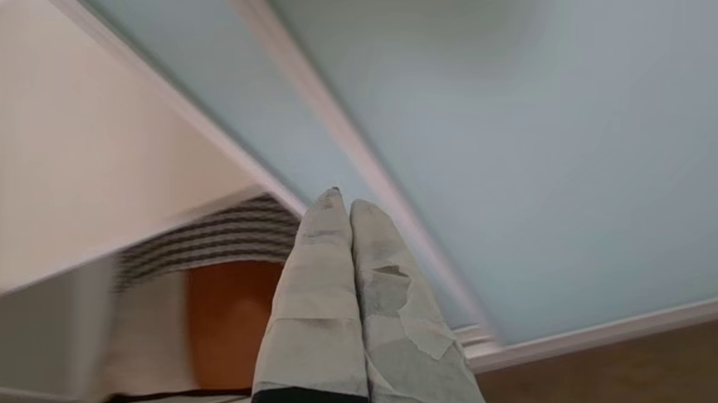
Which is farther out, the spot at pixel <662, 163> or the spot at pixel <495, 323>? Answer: The spot at pixel <495, 323>
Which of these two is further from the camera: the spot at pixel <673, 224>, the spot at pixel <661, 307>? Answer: The spot at pixel <661, 307>
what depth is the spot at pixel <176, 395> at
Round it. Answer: 32 in
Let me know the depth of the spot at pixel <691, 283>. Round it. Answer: 26 in
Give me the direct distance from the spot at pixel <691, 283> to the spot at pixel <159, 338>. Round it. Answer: 28 in
